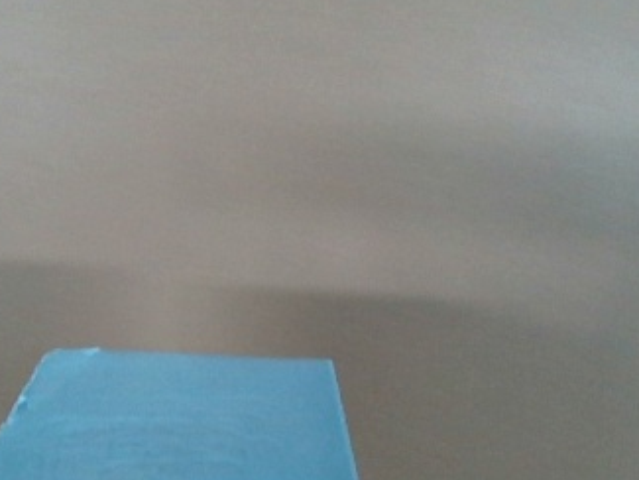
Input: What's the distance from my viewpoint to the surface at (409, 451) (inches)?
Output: ~11.3 in
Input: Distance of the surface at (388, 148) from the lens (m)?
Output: ~0.268 m
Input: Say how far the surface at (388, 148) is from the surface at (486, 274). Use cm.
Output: ~5.8 cm
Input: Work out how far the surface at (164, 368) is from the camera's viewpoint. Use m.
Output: ~0.145 m
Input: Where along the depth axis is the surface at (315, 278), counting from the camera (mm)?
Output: ~272 mm
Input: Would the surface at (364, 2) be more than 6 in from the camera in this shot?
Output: yes
